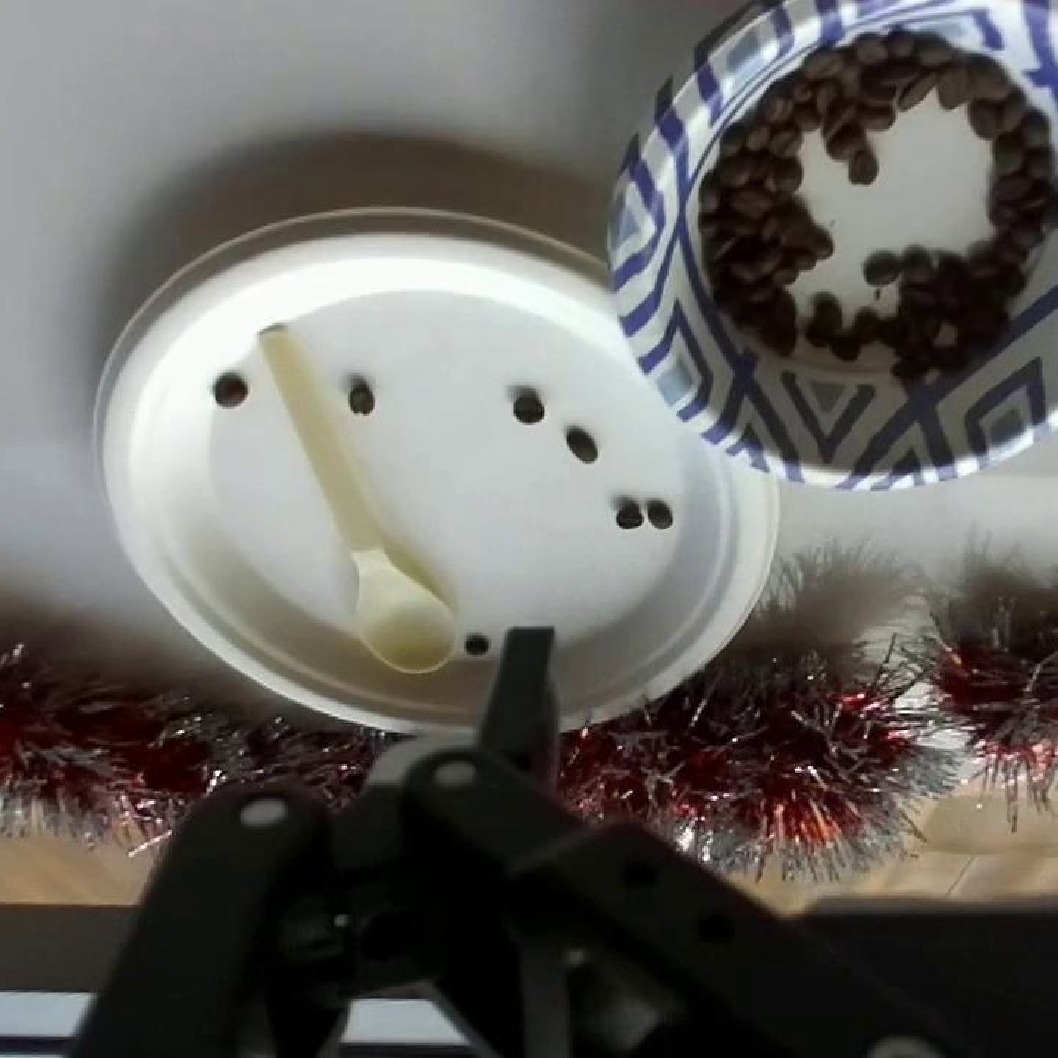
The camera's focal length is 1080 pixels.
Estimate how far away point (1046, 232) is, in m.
0.302
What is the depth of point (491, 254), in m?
0.301
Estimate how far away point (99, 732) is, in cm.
42.8
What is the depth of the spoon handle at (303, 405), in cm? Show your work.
Actual size ~ 8.4 cm
Endpoints: (269, 327), (368, 549)
Size in the image = sqrt((368 - 269)**2 + (549 - 327)**2) = 243 px
Depth = focal length * actual size / size in the image = 1080 * 8.4 / 243 = 37.3 cm
